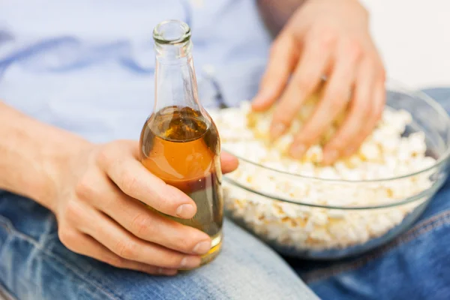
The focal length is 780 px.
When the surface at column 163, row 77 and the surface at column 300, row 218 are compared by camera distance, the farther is the surface at column 300, row 218.
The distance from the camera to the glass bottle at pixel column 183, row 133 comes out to 60.5 centimetres.
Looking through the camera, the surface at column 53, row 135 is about 70.8 centimetres away.
